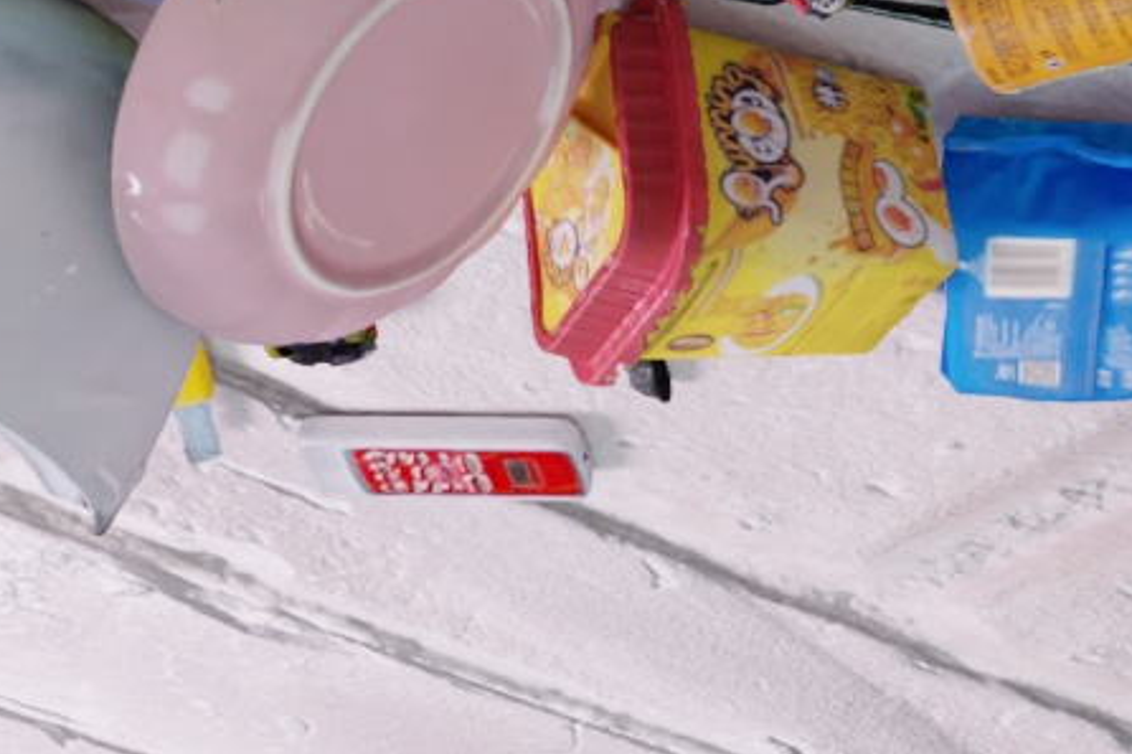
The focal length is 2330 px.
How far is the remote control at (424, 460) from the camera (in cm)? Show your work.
Edges: (303, 455), (591, 455)
Real size across the view: about 13.3 cm
Apparent size = 591 - 303 = 288 px
Distance from the camera = focal length * real size / apparent size = 2330 * 13.3 / 288 = 107.6 cm
